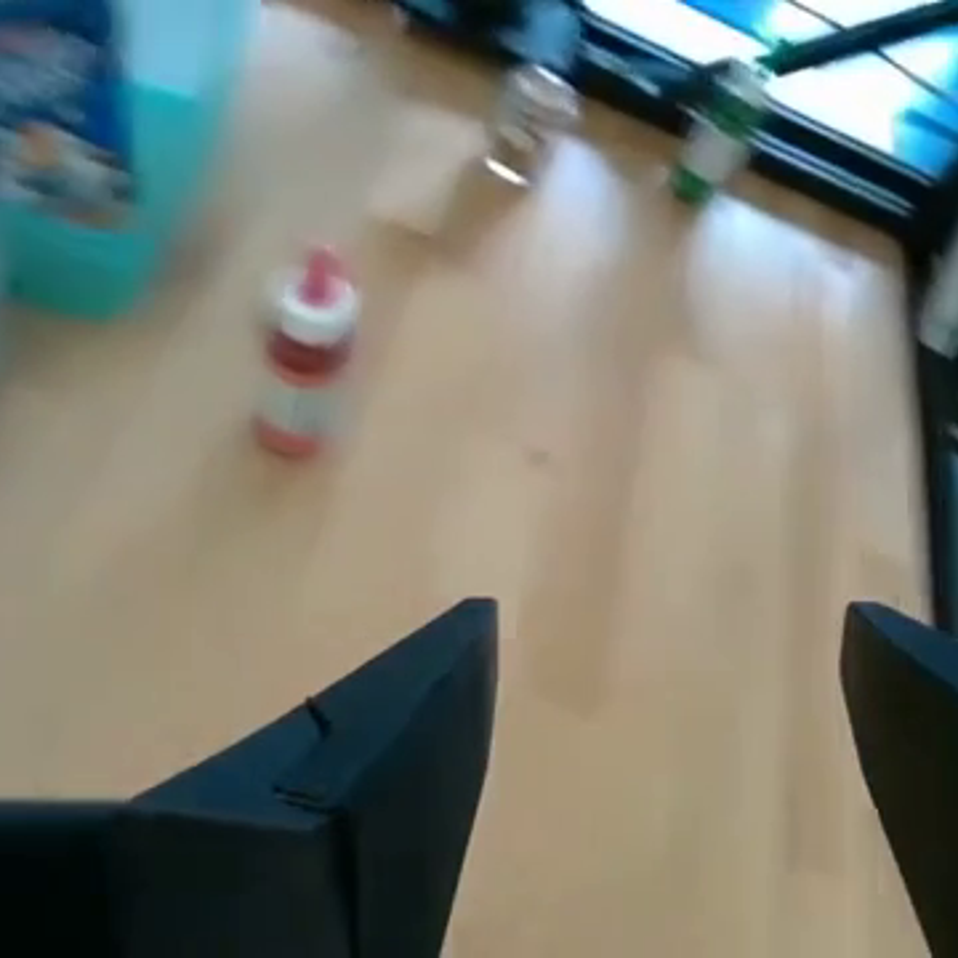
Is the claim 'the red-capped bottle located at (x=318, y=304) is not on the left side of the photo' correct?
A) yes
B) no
B
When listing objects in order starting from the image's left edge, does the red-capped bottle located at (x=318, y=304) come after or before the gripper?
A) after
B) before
B
